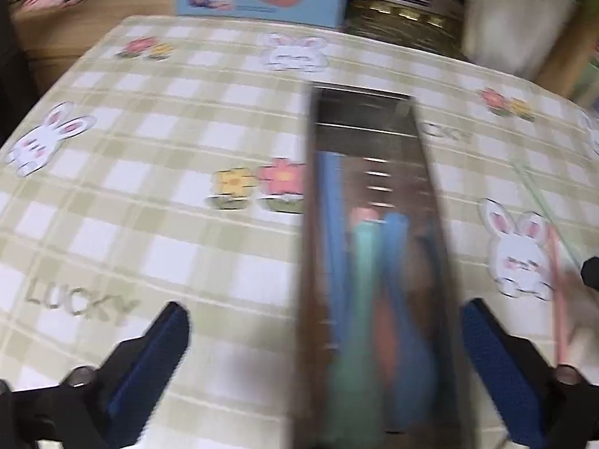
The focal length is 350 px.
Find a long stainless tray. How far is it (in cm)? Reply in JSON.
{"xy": [366, 143], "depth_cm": 31.4}
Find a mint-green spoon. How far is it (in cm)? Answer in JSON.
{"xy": [355, 373], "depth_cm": 17.9}
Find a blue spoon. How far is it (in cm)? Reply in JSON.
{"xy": [406, 373], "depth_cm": 18.1}
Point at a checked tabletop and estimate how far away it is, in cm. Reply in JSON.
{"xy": [107, 189], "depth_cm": 24.6}
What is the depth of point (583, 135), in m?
0.40
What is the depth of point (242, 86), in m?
0.34
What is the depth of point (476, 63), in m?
0.48
